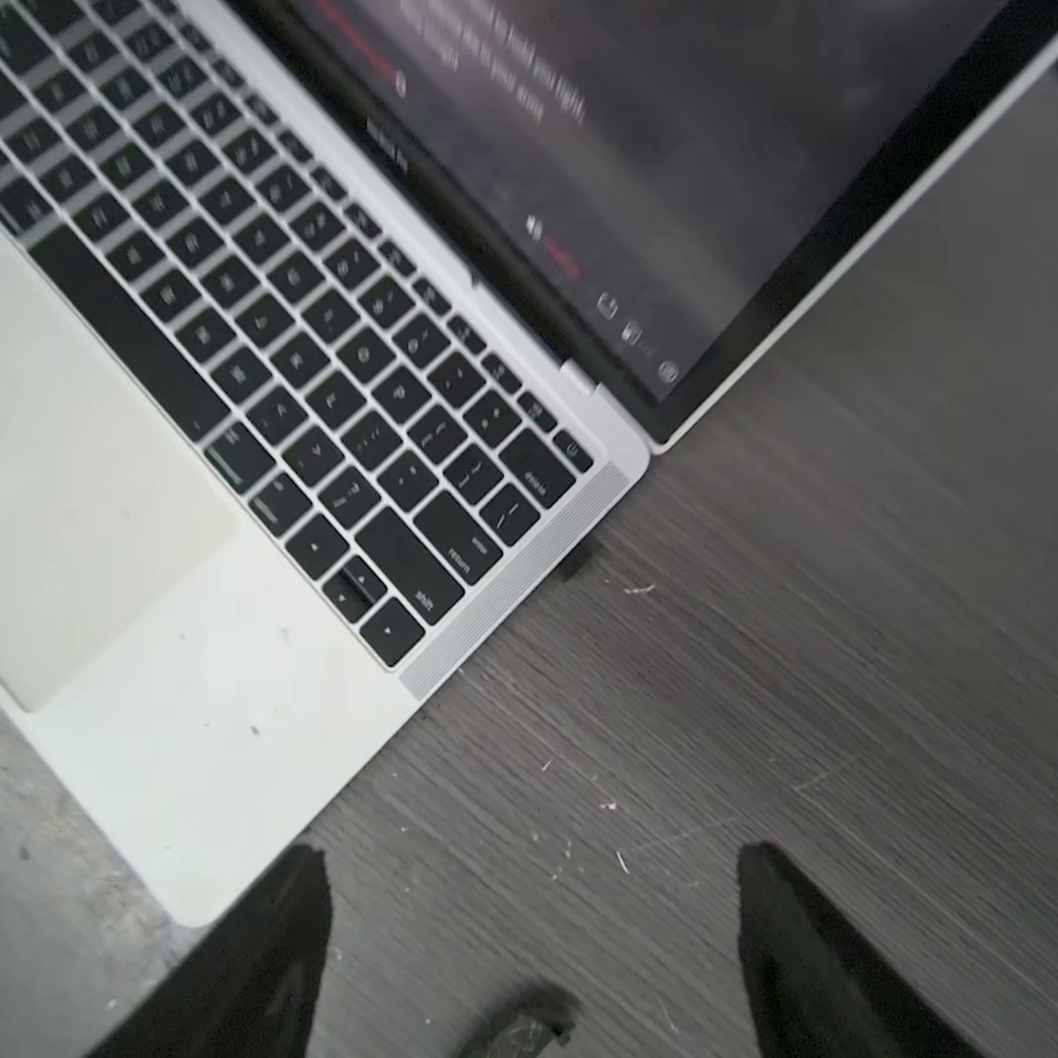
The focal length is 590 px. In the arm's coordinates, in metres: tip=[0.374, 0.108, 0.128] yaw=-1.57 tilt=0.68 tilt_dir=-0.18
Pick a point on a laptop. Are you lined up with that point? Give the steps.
Laptop: at (235, 314)
Going straight down, the gripper lands at: (499, 757)
Error right in the picture ≈ -0.099 m
Error up in the picture ≈ 0.146 m
Picture right, in the arm's axes = (cos(yaw), sin(yaw)) = (cos(-1.57), sin(-1.57)) = (0.001, -1.000)
Picture up, in the arm's axes = (-sin(yaw), cos(yaw)) = (1.000, 0.001)
Move = error right × picture right + error up × picture up = -0.099 × (0.001, -1.000) + 0.146 × (1.000, 0.001) = (0.146, 0.099) m
Target = tip + move = (0.374, 0.108) + (0.146, 0.099) = (0.520, 0.207) m
Distance to move = √(0.146² + 0.099²) = 0.176 m
Lined up (within 0.02 m)? 0.176 ≥ 0.02, so no
